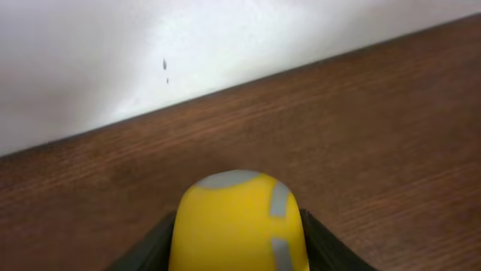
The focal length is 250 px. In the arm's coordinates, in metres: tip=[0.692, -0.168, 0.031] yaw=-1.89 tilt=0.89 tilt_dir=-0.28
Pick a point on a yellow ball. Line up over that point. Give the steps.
Yellow ball: pixel (237, 226)
Spot straight below the gripper: (238, 222)
Offset right in the image ≈ 0.001 m
Offset up in the image ≈ -0.004 m
Image right, in the arm's axes = (cos(yaw), sin(yaw)) = (cos(-1.89), sin(-1.89)) = (-0.314, -0.949)
Image up, in the arm's axes = (-sin(yaw), cos(yaw)) = (0.949, -0.314)
Move = offset right × image right + offset up × image up = 0.001 × (-0.314, -0.949) + (-0.004) × (0.949, -0.314) = (-0.004, 0.000) m
New position = tip + move = (0.692, -0.168) + (-0.004, 0.000) = (0.688, -0.168) m
Length of the move = √((-0.004)² + 0.000²) = 0.004 m
Lined up to begin with (within 0.02 m)? 0.004 < 0.02, so yes
